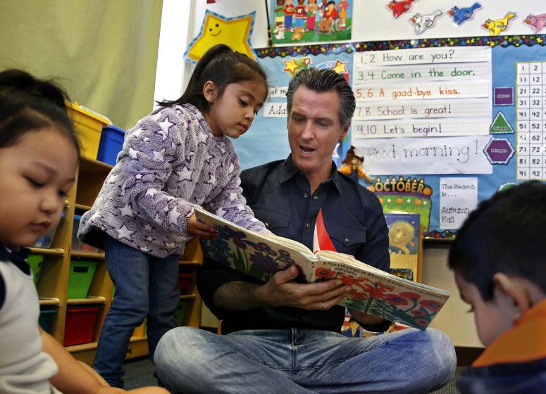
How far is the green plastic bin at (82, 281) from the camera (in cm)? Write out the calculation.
Edges: (84, 259), (79, 298)
Physical span ≈ 15.5 cm
Apparent span = √((84 - 79)² + (298 - 259)²) = 39 px
Focal length ≈ 530 px
Depth = focal length · physical span / apparent span = 530 · 15.5 / 39 = 210.6 cm
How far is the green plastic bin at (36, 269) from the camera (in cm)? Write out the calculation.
Edges: (41, 254), (35, 282)
Physical span ≈ 9.8 cm
Apparent span = √((41 - 35)² + (282 - 254)²) = 29 px
Depth = focal length · physical span / apparent span = 530 · 9.8 / 29 = 179.1 cm
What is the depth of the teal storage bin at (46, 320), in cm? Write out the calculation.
Edges: (52, 306), (49, 334)
Physical span ≈ 9.7 cm
Apparent span = √((52 - 49)² + (334 - 306)²) = 28 px
Depth = focal length · physical span / apparent span = 530 · 9.7 / 28 = 183.6 cm
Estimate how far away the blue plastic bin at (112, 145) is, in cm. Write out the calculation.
Edges: (115, 126), (106, 164)
Physical span ≈ 15.6 cm
Apparent span = √((115 - 106)² + (164 - 126)²) = 39 px
Depth = focal length · physical span / apparent span = 530 · 15.6 / 39 = 212.0 cm
